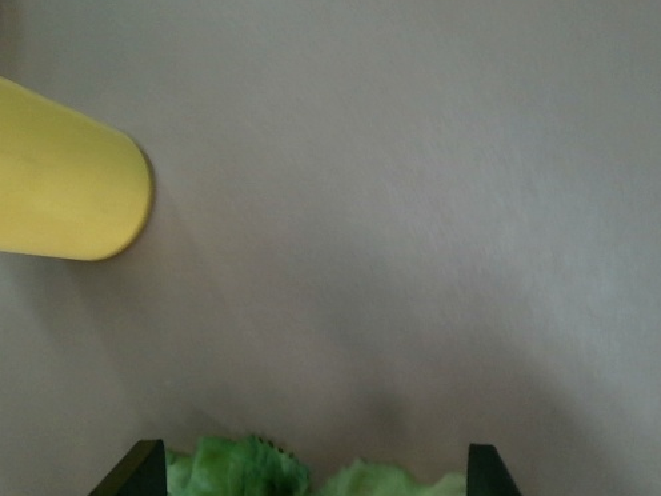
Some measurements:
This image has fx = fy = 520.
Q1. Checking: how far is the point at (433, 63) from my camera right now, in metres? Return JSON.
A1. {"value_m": 0.209}

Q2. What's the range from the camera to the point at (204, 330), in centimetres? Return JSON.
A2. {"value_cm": 22.5}

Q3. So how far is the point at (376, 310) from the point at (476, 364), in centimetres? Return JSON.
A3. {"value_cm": 4.4}

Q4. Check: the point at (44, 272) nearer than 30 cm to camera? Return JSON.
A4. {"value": true}

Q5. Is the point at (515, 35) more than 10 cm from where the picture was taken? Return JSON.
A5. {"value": true}

